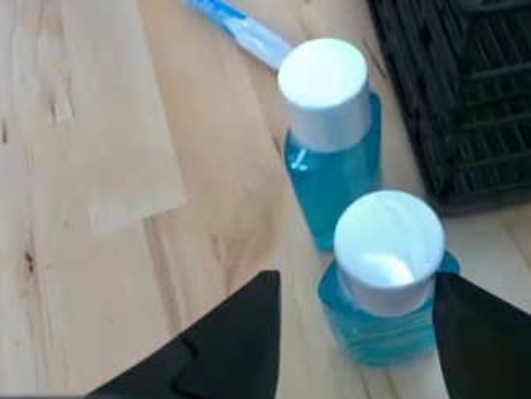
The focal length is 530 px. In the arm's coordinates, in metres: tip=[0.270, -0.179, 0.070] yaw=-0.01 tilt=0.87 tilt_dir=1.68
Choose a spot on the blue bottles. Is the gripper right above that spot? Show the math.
Blue bottles: pixel (358, 232)
Where the gripper would land: (358, 291)
Gap right in the picture ~ 0.001 m
Gap up in the picture ~ 0.010 m
Picture right, in the arm's axes = (cos(yaw), sin(yaw)) = (cos(-0.01), sin(-0.01)) = (1.000, -0.010)
Picture up, in the arm's axes = (-sin(yaw), cos(yaw)) = (0.010, 1.000)
Move = gap right * picture right + gap up * picture up = 0.001 * (1.000, -0.010) + 0.010 * (0.010, 1.000) = (0.001, 0.010) m
Target = tip + move = (0.270, -0.179) + (0.001, 0.010) = (0.271, -0.169) m
Distance to move = sqrt(0.001**2 + 0.010**2) = 0.010 m
Lined up (within 0.02 m)? 0.010 < 0.02, so yes
